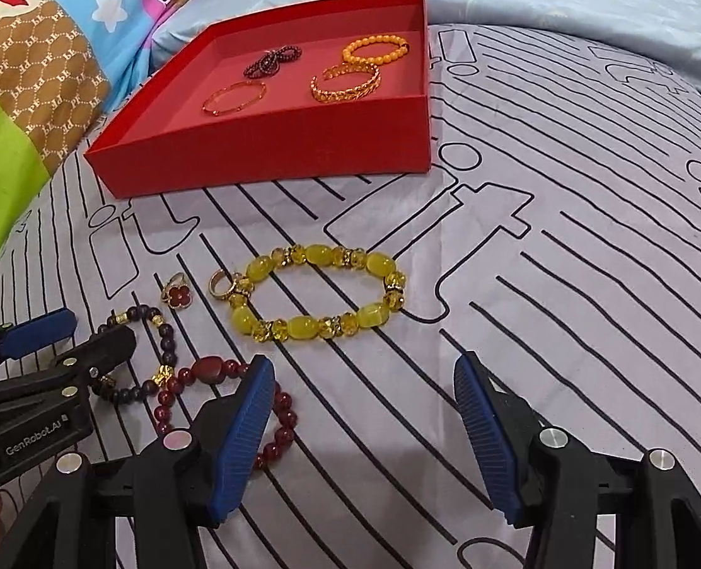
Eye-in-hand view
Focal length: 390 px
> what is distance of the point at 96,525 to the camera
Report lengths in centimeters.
5.6cm
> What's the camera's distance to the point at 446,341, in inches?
6.2in
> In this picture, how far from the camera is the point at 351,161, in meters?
0.210m
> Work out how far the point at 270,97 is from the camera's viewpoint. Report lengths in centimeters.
30.0cm
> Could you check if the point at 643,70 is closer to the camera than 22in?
yes
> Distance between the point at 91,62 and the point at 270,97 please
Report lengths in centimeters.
29.2cm
